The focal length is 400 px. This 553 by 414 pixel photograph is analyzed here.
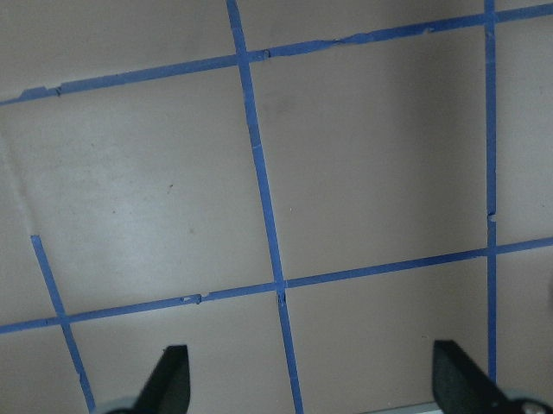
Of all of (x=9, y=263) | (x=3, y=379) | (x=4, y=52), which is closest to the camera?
(x=4, y=52)

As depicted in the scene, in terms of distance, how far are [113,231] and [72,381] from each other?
0.20 meters

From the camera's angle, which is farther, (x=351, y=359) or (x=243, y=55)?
(x=351, y=359)

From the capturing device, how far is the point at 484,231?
44.1 centimetres

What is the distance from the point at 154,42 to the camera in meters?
0.38

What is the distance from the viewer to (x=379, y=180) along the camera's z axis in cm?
42.1

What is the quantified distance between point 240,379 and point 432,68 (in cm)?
40.4

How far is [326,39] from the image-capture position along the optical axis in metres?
0.38

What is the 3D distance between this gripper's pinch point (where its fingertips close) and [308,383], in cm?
36.3

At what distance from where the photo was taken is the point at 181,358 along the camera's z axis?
0.445ft

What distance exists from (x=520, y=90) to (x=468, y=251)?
17.5 cm

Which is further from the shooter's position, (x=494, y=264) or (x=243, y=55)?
(x=494, y=264)

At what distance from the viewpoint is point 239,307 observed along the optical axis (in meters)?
0.46

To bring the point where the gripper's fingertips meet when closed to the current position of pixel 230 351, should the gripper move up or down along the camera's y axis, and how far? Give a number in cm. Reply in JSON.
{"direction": "down", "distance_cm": 11.2}

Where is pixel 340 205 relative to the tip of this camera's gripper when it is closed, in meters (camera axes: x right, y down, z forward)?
(0.055, -0.059, 0.267)

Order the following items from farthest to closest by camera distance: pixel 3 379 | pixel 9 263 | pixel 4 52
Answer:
1. pixel 3 379
2. pixel 9 263
3. pixel 4 52

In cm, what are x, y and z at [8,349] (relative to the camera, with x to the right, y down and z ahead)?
(-31.1, 16.5, 46.0)

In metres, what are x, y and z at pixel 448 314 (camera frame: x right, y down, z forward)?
(0.197, 0.125, 0.467)

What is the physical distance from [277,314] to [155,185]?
7.75 inches

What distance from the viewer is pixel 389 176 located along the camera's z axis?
0.42 metres

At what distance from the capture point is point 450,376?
12.9cm

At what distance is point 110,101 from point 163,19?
9.3cm

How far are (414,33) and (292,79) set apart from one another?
0.12 metres

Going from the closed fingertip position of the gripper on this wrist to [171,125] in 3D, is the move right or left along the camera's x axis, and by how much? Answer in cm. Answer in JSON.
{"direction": "left", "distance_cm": 11.7}

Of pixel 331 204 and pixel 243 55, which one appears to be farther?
pixel 331 204

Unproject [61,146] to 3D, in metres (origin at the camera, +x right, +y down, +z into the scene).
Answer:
(-0.216, -0.061, 0.400)

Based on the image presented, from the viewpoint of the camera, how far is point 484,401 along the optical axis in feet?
0.36
